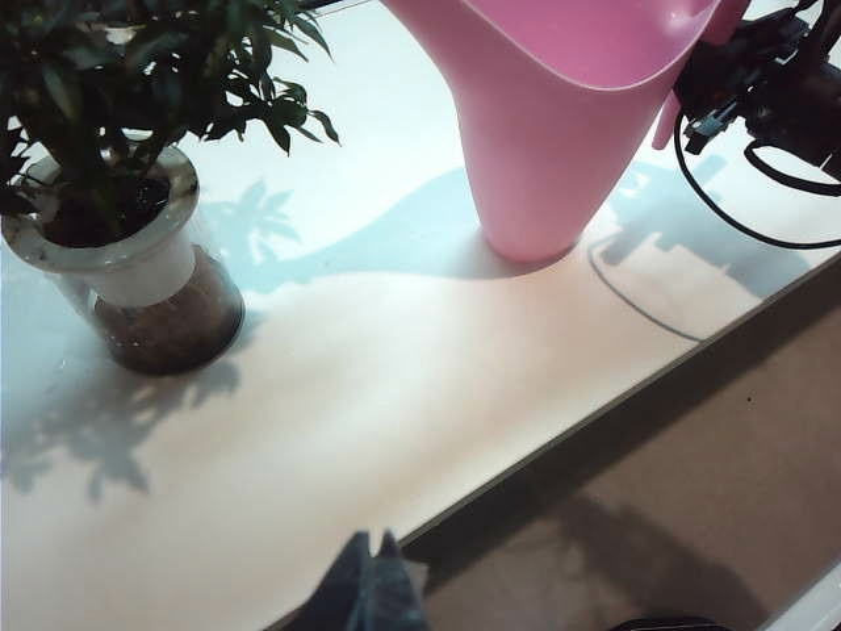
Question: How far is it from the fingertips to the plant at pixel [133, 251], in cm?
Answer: About 29.7 cm.

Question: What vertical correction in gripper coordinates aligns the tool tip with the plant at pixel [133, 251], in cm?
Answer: 5.1 cm down.

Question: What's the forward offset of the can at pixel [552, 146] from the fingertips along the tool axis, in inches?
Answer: About 12.5 in.

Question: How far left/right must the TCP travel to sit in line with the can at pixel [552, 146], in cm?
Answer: 8.2 cm to the right.

